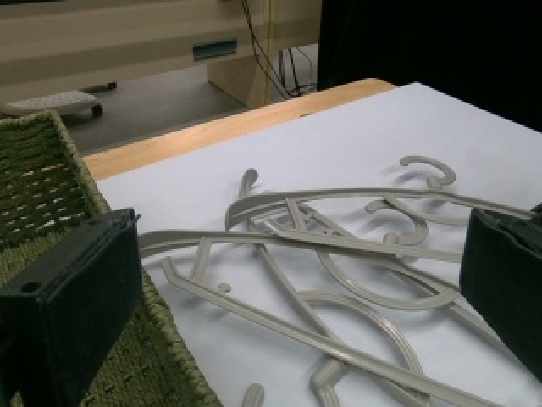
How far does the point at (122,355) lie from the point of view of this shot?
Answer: 0.258 m.
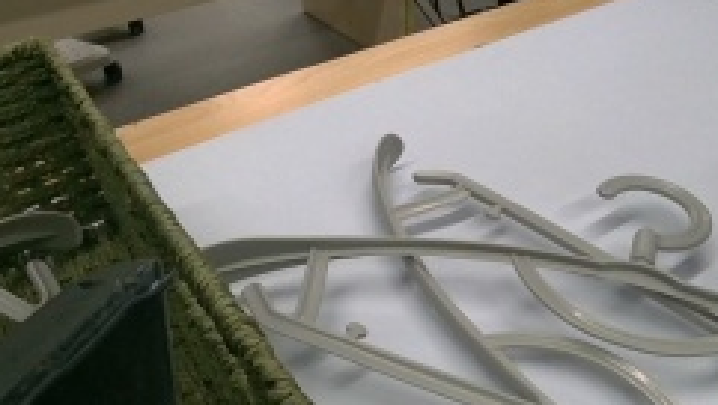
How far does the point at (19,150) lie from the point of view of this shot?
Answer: 0.338 m.
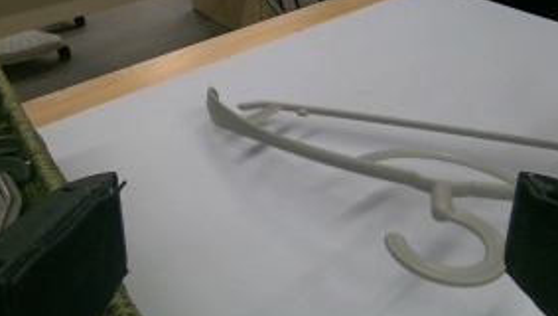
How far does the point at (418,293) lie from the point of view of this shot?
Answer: 0.266 m.
